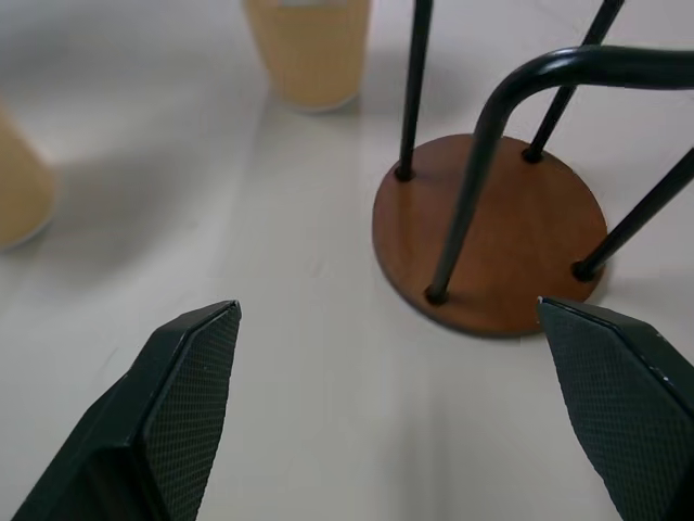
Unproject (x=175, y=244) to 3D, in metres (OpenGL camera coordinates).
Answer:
(-0.081, 0.008, -0.208)

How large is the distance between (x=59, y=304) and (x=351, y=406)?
142 mm

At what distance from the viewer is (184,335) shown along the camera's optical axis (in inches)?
2.95

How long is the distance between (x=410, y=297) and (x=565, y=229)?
0.084 m

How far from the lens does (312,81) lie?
0.748 ft

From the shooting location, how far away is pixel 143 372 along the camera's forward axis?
67mm

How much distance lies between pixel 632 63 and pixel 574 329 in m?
0.053

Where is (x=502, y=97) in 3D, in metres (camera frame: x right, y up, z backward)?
(0.038, 0.039, -0.100)

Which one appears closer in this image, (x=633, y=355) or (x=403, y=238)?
(x=633, y=355)

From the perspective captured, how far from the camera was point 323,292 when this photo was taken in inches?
7.74

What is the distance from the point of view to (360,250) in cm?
20.7

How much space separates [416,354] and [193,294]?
0.341 ft

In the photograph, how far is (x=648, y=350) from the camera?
7.0cm

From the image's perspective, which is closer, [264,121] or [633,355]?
[633,355]

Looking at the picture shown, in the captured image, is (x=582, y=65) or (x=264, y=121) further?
(x=264, y=121)

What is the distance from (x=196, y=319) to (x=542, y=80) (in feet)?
0.290

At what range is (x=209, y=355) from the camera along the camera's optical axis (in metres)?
0.081

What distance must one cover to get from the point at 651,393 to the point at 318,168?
0.188 m

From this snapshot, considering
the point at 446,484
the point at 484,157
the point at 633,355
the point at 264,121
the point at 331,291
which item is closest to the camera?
the point at 633,355

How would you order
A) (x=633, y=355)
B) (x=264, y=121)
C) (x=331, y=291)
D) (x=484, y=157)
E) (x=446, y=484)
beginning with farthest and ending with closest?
1. (x=264, y=121)
2. (x=331, y=291)
3. (x=446, y=484)
4. (x=484, y=157)
5. (x=633, y=355)

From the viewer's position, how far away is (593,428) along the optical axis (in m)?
0.079

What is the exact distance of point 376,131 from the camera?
238mm

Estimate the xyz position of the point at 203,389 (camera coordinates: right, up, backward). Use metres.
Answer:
(-0.025, -0.023, -0.076)
